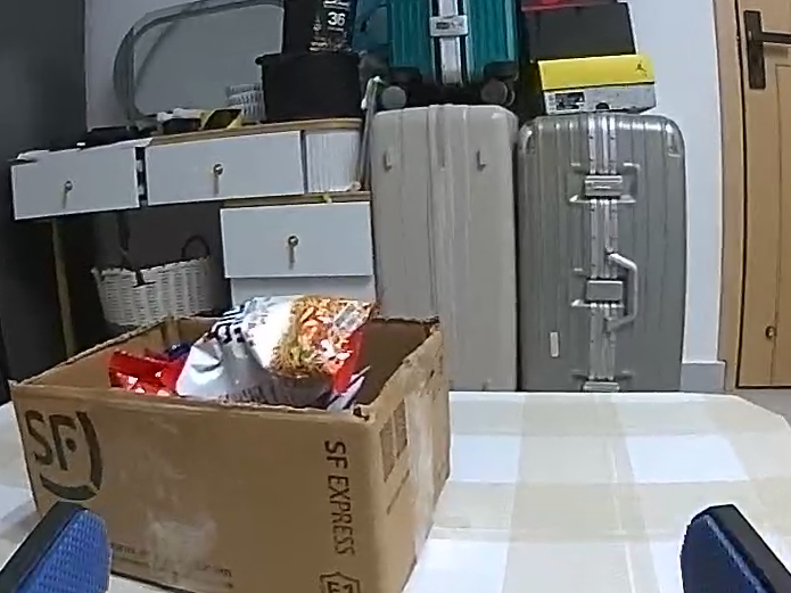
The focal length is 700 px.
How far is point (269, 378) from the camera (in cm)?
36.3
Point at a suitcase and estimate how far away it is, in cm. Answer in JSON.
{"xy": [600, 183], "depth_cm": 146.6}
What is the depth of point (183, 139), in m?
1.693
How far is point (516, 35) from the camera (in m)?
1.573
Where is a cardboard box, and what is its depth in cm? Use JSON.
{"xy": [303, 512], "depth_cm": 30.8}
